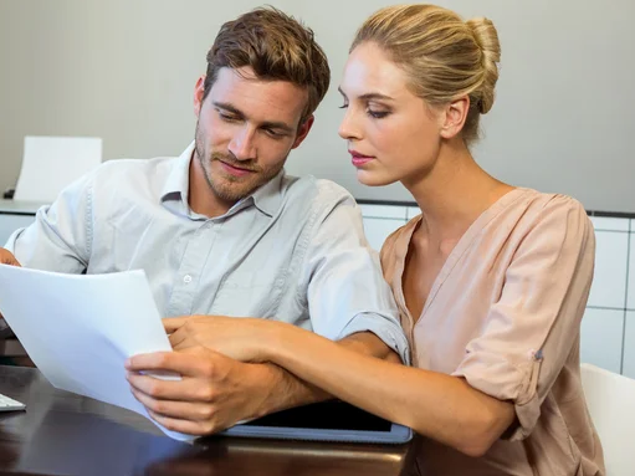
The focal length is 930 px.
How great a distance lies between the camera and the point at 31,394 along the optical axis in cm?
126

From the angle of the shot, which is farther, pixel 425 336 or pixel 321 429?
pixel 425 336

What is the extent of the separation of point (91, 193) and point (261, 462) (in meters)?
0.86

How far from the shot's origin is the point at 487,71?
1540 mm

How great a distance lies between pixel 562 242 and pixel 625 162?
2.01 metres

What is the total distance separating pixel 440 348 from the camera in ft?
4.82

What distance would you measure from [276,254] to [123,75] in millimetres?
1944

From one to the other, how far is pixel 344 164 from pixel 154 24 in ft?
2.82

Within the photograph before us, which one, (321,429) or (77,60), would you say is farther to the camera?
(77,60)

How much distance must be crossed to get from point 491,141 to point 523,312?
2.03 metres

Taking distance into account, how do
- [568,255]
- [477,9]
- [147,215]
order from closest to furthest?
[568,255] < [147,215] < [477,9]

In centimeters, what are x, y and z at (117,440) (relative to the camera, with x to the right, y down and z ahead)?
(-23, 24, 108)

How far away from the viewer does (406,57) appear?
1467mm

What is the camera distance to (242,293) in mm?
1665

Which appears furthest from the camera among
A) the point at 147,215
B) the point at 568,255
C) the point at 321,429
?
the point at 147,215

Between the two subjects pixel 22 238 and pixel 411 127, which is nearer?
pixel 411 127

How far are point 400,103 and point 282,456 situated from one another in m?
0.65

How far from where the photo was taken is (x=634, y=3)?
10.4ft

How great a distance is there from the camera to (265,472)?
990mm

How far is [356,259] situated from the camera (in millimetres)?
1547

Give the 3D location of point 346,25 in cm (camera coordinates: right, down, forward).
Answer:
(10, -74, 327)

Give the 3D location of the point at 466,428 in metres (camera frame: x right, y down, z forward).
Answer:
(0.19, 0.24, 1.19)

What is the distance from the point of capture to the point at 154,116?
3.39 metres
